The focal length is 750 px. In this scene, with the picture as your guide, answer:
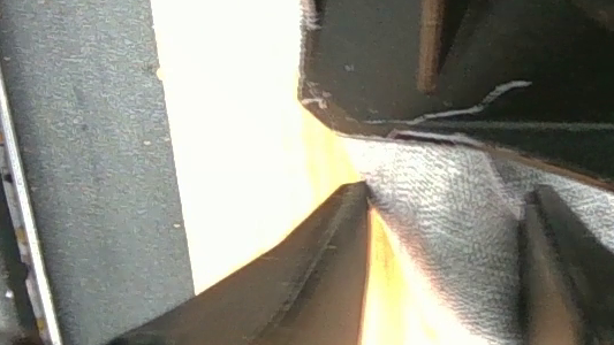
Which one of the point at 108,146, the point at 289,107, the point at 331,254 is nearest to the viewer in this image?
the point at 331,254

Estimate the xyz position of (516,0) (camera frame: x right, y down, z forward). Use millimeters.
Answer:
(25, -21, 86)

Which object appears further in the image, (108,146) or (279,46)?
(108,146)

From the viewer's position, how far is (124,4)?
17.3cm

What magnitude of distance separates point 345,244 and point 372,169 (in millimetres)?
34

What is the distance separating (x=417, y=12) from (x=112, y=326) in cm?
13.8

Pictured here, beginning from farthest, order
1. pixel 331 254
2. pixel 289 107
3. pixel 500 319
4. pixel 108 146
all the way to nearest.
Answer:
1. pixel 108 146
2. pixel 289 107
3. pixel 500 319
4. pixel 331 254

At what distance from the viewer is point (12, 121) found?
185mm

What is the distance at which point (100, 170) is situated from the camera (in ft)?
0.622

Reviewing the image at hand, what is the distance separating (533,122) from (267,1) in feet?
0.246

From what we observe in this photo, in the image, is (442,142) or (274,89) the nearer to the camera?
(442,142)

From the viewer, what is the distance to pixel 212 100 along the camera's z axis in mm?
164

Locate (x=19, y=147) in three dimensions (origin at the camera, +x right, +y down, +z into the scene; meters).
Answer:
(-0.066, -0.006, 0.188)

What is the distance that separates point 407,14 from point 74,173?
0.114 meters

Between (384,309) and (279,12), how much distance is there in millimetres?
76

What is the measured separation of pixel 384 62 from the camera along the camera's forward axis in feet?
0.371

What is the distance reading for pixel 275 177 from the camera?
0.558 ft

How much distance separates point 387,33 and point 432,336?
0.100m

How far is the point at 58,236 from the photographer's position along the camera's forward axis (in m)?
0.197

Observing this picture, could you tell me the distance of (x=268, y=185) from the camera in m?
0.171

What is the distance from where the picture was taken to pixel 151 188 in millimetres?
191

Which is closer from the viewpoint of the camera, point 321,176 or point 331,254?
point 331,254

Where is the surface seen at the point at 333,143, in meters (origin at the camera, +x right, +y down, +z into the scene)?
(0.007, -0.007, 0.167)
